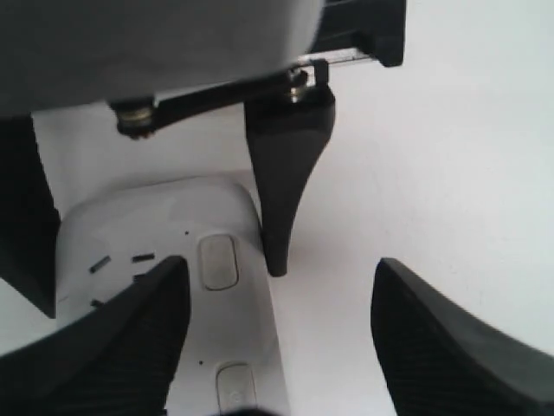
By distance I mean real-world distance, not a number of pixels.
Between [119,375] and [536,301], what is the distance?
166 mm

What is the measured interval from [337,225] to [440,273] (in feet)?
0.150

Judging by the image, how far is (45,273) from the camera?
143 mm

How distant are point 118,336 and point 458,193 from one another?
158 millimetres

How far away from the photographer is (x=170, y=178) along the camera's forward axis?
0.187 meters

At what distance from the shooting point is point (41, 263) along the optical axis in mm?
141

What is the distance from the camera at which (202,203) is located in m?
0.156

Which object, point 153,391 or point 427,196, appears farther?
point 427,196

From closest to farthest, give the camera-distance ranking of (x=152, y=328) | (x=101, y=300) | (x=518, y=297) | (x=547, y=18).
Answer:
1. (x=152, y=328)
2. (x=101, y=300)
3. (x=518, y=297)
4. (x=547, y=18)

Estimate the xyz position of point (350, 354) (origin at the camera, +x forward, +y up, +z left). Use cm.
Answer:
(16.5, -6.3, -2.8)

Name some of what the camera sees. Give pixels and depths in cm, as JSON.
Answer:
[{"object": "end switch", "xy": [218, 263], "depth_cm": 15.0}]

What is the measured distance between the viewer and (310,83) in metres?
0.119

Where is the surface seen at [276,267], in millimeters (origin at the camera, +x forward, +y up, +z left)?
(156, -28, 0)

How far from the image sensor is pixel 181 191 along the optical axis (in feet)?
0.518

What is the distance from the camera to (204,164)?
190mm

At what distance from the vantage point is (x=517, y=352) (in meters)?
0.071

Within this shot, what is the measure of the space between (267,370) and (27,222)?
90 millimetres

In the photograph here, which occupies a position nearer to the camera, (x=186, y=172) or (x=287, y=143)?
(x=287, y=143)
